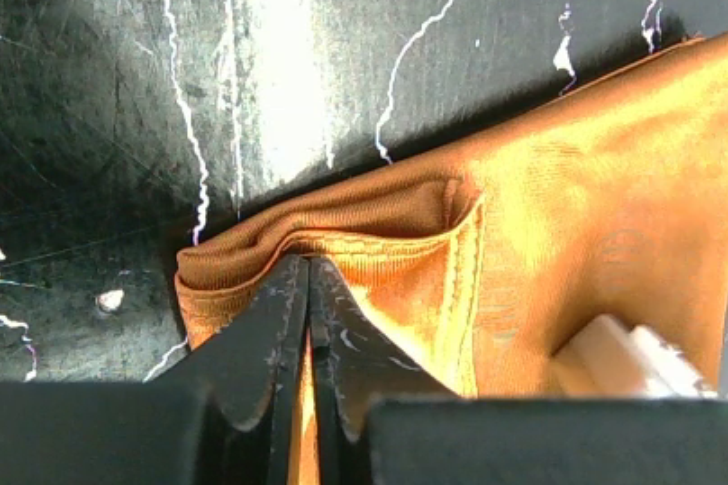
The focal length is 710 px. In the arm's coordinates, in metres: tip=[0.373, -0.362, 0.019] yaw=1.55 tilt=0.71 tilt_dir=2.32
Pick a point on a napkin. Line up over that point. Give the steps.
Napkin: pixel (584, 211)
Going straight down, the gripper lands at: (288, 257)
Error right in the image: about 0.084 m
Error up in the image: about -0.004 m
Image right, in the arm's axes = (cos(yaw), sin(yaw)) = (cos(1.55), sin(1.55)) = (0.021, 1.000)
Image up, in the arm's axes = (-sin(yaw), cos(yaw)) = (-1.000, 0.021)
Move = error right * image right + error up * image up = 0.084 * (0.021, 1.000) + (-0.004) * (-1.000, 0.021) = (0.006, 0.084) m
New position = tip + move = (0.373, -0.362) + (0.006, 0.084) = (0.379, -0.278) m
Distance to move = sqrt(0.006^2 + 0.084^2) = 0.084 m
Lined up before moving (within 0.02 m)? 0.084 >= 0.02, so no
